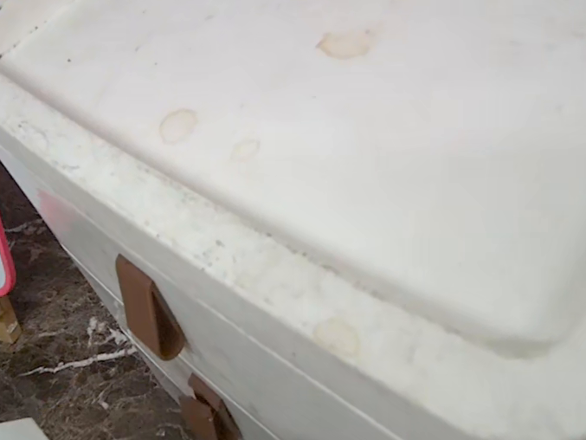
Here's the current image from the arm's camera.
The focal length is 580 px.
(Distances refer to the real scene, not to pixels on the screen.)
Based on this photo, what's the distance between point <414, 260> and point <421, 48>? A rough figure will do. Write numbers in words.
Seven centimetres
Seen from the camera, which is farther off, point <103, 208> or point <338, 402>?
Point <103, 208>
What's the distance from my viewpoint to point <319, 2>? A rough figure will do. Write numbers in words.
Twenty-one centimetres
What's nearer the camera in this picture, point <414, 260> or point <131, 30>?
Point <414, 260>
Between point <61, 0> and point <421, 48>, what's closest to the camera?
Point <421, 48>
